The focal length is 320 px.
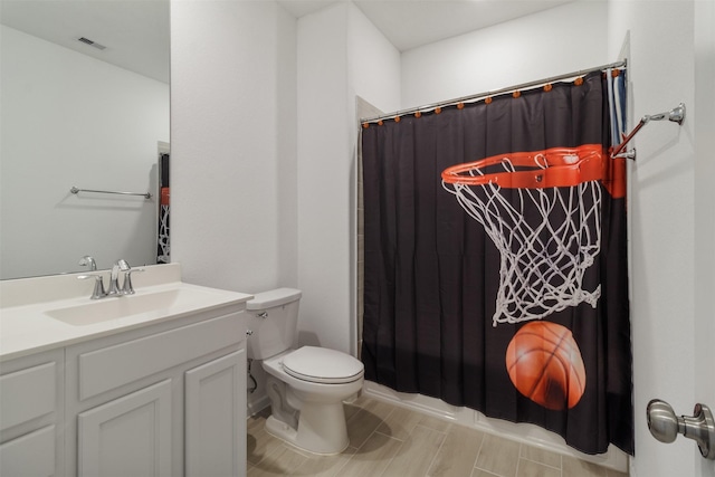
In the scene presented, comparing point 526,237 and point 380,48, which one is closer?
point 526,237

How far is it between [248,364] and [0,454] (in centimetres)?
128

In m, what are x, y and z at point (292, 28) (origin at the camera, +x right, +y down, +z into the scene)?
(-0.47, -1.51, 2.30)

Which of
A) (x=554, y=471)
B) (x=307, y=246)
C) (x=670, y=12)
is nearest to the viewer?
(x=670, y=12)

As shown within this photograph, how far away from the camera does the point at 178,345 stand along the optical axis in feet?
3.59

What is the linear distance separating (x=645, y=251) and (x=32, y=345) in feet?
6.40

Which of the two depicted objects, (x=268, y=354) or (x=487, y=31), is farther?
(x=487, y=31)

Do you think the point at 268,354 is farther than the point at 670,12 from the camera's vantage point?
Yes

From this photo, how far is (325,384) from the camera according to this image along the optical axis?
155 centimetres

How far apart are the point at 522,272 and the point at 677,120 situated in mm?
1017

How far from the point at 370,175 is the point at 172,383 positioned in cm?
160

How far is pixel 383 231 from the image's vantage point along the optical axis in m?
2.13

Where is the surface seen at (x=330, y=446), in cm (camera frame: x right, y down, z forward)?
(-14, 108, 166)

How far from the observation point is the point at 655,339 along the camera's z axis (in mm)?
1066

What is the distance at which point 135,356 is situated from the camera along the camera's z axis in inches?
38.8

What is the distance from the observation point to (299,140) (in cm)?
233

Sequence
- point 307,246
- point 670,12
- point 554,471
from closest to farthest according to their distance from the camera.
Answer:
point 670,12 → point 554,471 → point 307,246

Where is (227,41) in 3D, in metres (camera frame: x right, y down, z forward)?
(-0.76, -1.15, 1.87)

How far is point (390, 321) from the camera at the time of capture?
83.1 inches

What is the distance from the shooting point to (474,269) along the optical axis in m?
1.82

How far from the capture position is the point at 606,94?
149 centimetres

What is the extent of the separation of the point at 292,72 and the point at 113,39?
1.11 metres

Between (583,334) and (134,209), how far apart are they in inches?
88.3
